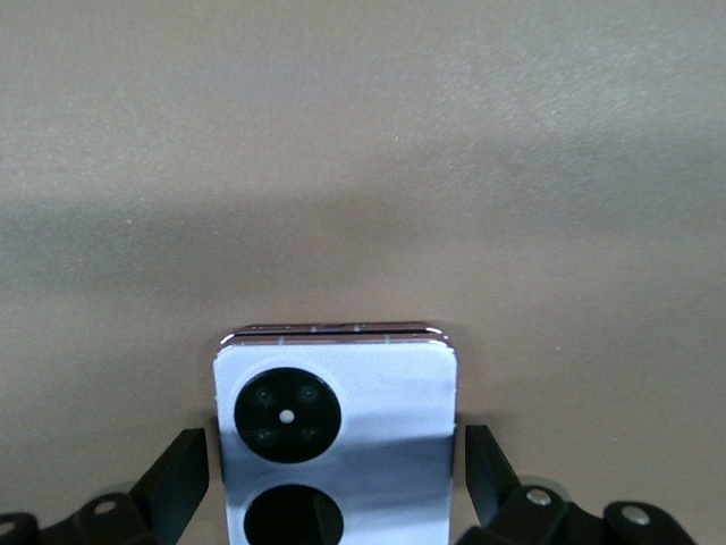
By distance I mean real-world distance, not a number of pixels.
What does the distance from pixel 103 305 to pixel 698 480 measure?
0.684 feet

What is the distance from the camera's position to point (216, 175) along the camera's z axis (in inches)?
5.08

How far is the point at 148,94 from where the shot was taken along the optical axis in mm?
124

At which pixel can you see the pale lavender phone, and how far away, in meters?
(337,419), 0.133 meters

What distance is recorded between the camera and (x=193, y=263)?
0.134 meters

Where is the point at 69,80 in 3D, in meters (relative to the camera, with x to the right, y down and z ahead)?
(-0.084, -0.055, 0.123)

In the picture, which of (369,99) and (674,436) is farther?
(674,436)

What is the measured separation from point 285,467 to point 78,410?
72 millimetres

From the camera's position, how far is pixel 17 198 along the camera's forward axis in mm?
130

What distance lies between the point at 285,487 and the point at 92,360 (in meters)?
0.074

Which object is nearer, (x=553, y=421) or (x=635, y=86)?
(x=635, y=86)

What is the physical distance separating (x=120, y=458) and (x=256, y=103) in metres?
0.124

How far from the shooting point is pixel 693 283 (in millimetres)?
138

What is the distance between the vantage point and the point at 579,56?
0.124m

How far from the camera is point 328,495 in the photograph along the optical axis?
0.139m

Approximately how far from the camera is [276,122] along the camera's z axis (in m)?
0.126

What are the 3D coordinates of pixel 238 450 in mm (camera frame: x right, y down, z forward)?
(-39, 54, 135)
